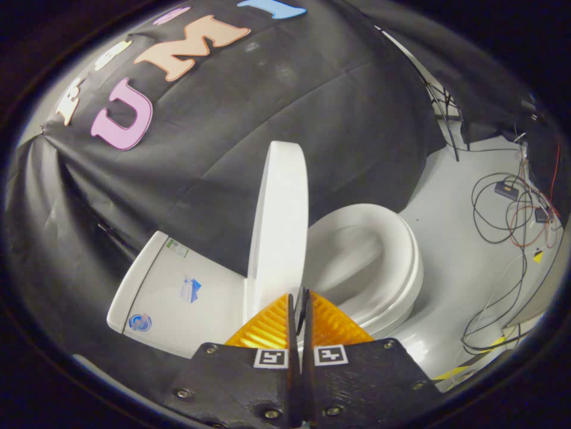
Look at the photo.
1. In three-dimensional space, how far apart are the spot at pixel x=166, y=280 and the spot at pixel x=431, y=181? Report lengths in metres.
1.127
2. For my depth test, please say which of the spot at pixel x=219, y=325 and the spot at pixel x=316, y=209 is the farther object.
spot at pixel x=316, y=209
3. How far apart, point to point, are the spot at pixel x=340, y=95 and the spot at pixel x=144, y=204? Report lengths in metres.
0.899
